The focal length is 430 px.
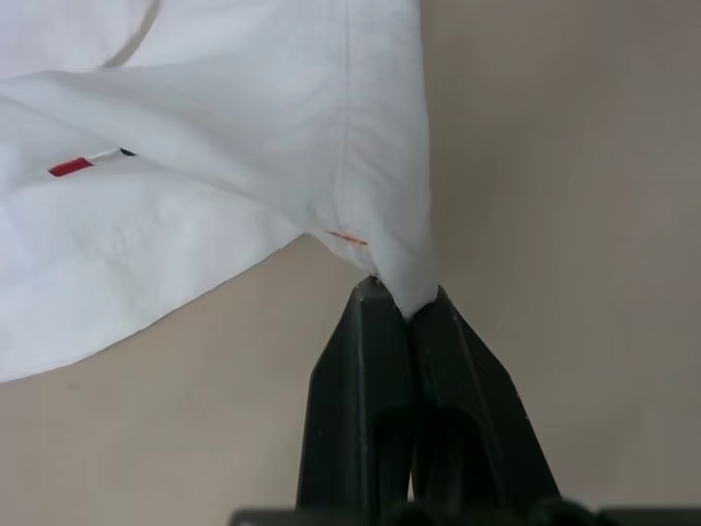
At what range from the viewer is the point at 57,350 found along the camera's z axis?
136 mm

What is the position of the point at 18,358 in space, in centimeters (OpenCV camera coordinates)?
(-10.6, 3.0, 13.7)

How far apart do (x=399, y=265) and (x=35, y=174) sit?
125mm

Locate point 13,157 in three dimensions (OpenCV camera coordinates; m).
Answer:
(-0.105, -0.034, 0.133)

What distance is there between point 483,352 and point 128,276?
4.34 inches

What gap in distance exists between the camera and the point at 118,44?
0.446 ft

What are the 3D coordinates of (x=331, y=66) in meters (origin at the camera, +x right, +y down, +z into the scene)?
(-0.005, -0.049, 0.106)

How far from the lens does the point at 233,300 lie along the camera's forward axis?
126 millimetres

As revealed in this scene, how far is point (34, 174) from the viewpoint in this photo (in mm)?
134

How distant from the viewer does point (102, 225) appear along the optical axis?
5.22 inches

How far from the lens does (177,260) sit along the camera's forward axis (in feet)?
0.424

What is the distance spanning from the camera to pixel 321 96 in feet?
0.342

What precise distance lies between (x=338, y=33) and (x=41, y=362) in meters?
0.134

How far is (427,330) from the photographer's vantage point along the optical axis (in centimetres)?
7.0

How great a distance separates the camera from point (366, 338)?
0.068 metres

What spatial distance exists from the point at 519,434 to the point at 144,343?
0.372 ft

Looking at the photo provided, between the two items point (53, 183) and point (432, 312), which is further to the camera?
point (53, 183)

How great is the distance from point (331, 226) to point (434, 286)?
0.109 ft

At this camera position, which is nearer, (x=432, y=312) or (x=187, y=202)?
(x=432, y=312)

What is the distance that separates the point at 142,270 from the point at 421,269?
0.094 m

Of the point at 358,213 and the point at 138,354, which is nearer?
the point at 358,213
